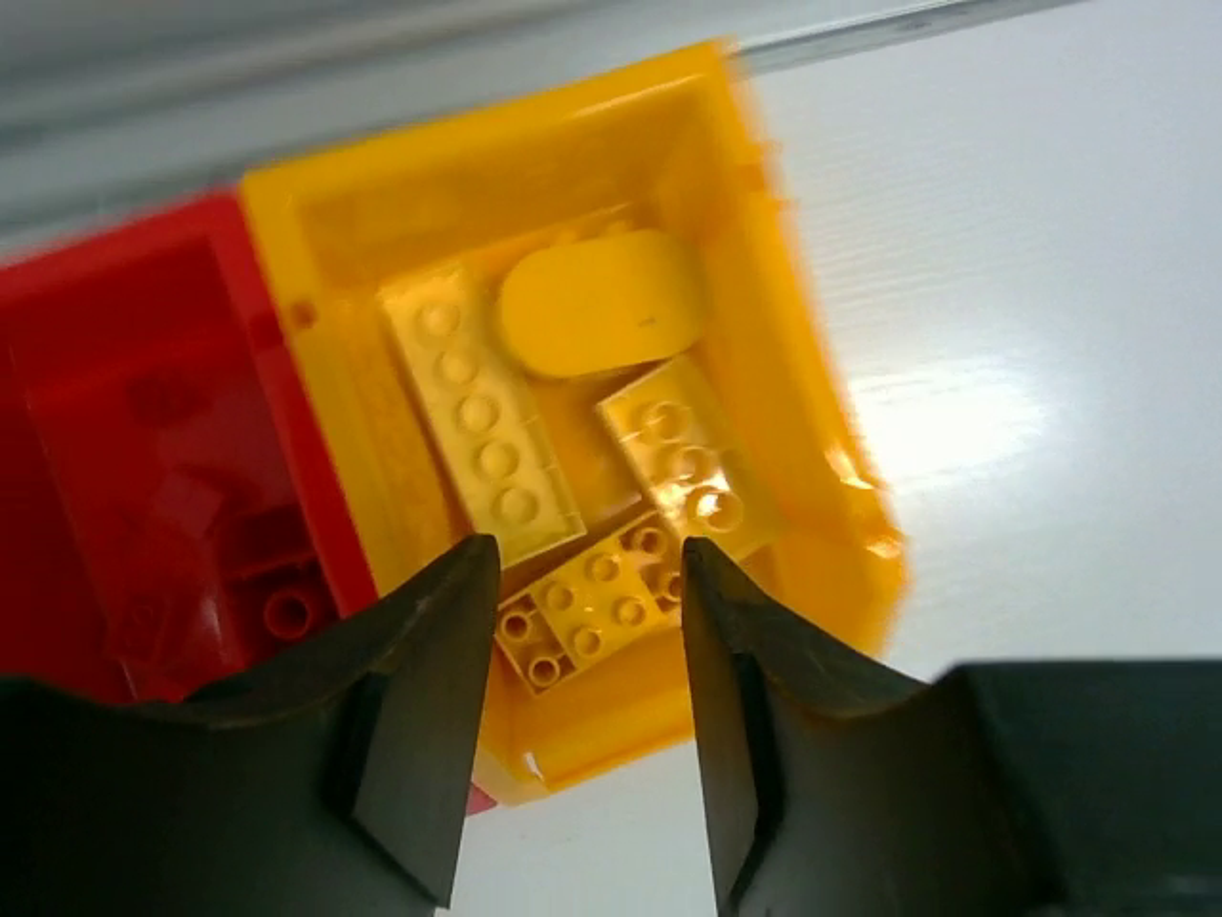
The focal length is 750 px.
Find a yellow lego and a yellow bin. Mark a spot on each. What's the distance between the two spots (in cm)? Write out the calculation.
Yellow lego: at (669, 425), depth ≈ 22.7 cm
Yellow bin: at (392, 228), depth ≈ 19.3 cm
Difference across the image ≈ 8.9 cm
Depth difference = 22.7 − 19.3 = 3.4 cm
Distance = √(difference across the image² + depth difference²) = √(8.9² + 3.4²) = 9.5 cm
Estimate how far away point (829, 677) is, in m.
0.08
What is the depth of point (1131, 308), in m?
0.25
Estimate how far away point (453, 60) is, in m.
0.26
